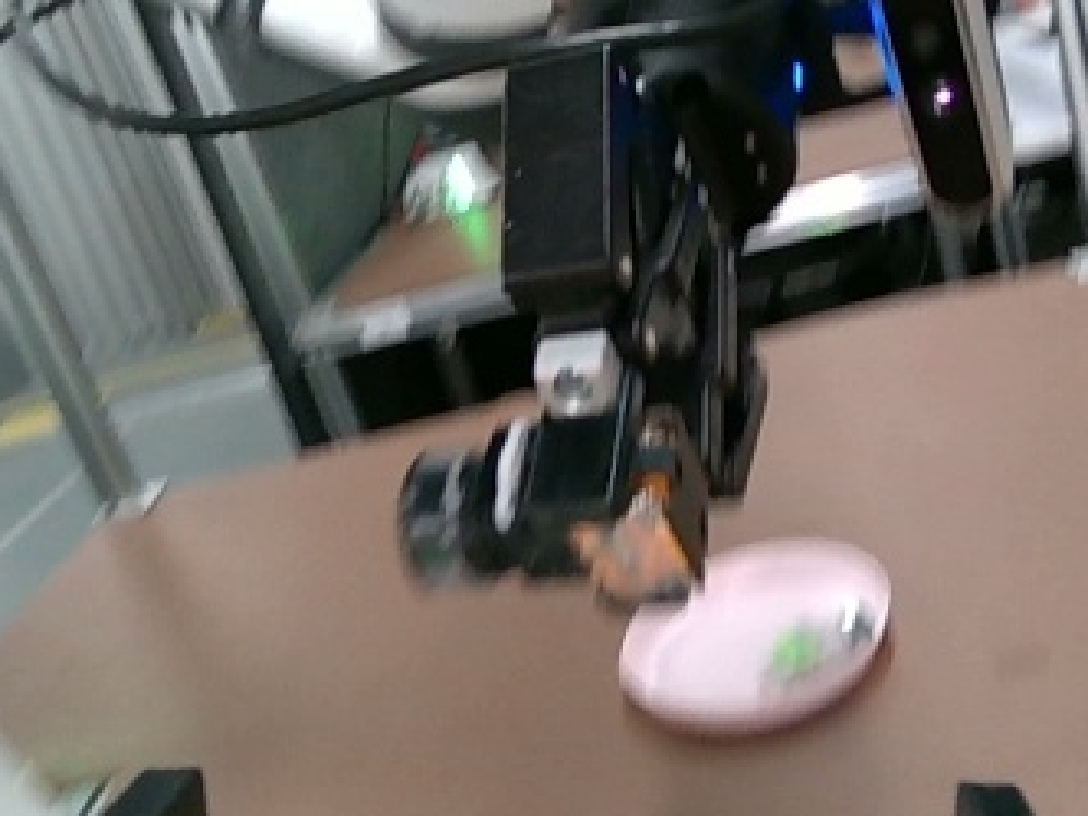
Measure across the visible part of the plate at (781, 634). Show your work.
Real size ≈ 18.2 cm
Opposite edges: (627, 637), (883, 637)
Size in pixels = 883 - 627 = 256 px
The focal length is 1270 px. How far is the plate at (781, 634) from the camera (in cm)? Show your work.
Depth = focal length · real size / size in pixels = 1270 · 18.2 / 256 = 90.3 cm
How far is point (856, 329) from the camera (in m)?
1.400
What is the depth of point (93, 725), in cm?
100.4
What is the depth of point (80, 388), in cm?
145.4
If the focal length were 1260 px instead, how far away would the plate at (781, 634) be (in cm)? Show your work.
Depth = focal length · real size / size in pixels = 1260 · 18.2 / 256 = 89.6 cm
